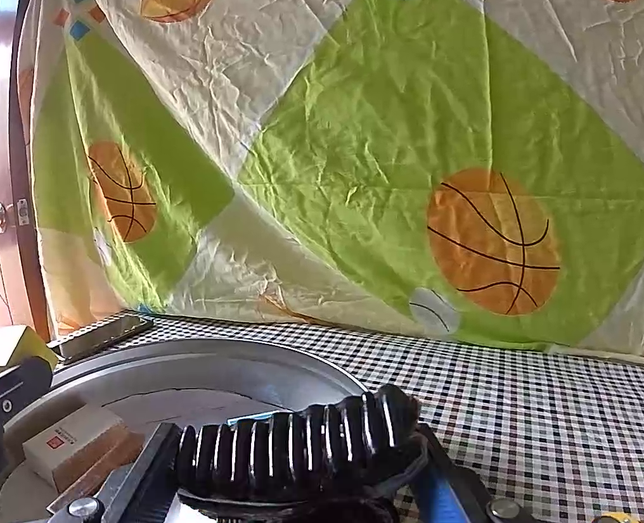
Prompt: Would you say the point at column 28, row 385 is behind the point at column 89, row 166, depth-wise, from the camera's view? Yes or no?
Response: no

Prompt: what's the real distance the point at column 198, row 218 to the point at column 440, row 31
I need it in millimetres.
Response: 390 mm

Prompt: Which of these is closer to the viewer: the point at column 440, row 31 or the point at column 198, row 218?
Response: the point at column 440, row 31

